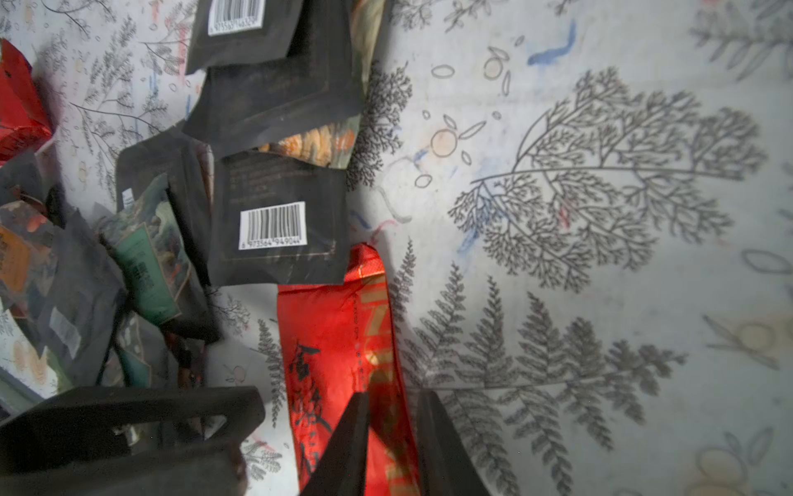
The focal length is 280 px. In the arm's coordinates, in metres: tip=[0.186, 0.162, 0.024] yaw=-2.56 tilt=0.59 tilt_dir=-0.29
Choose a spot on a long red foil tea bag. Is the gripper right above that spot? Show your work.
Long red foil tea bag: at (339, 343)
Going straight down, the gripper lands at: (399, 399)
Error right in the picture ≈ -0.024 m
Error up in the picture ≈ 0.017 m
Picture right, in the arm's axes = (cos(yaw), sin(yaw)) = (cos(-2.56), sin(-2.56)) = (-0.836, -0.549)
Picture up, in the arm's axes = (-sin(yaw), cos(yaw)) = (0.549, -0.836)
Move = error right × picture right + error up × picture up = -0.024 × (-0.836, -0.549) + 0.017 × (0.549, -0.836) = (0.029, -0.001) m
Goal = tip + move = (0.186, 0.162) + (0.029, -0.001) = (0.215, 0.161) m
Distance to move = √(0.029² + (-0.001)²) = 0.029 m
Lined up (within 0.02 m)? 0.029 ≥ 0.02, so no
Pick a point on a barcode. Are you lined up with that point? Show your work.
Barcode: at (279, 223)
Going straight down, the gripper lands at: (399, 399)
Error right in the picture ≈ -0.052 m
Error up in the picture ≈ 0.059 m
Picture right, in the arm's axes = (cos(yaw), sin(yaw)) = (cos(-2.56), sin(-2.56)) = (-0.836, -0.549)
Picture up, in the arm's axes = (-sin(yaw), cos(yaw)) = (0.549, -0.836)
Move = error right × picture right + error up × picture up = -0.052 × (-0.836, -0.549) + 0.059 × (0.549, -0.836) = (0.076, -0.021) m
Goal = tip + move = (0.186, 0.162) + (0.076, -0.021) = (0.262, 0.141) m
Distance to move = √(0.076² + (-0.021)²) = 0.079 m
Lined up (within 0.02 m)? 0.079 ≥ 0.02, so no
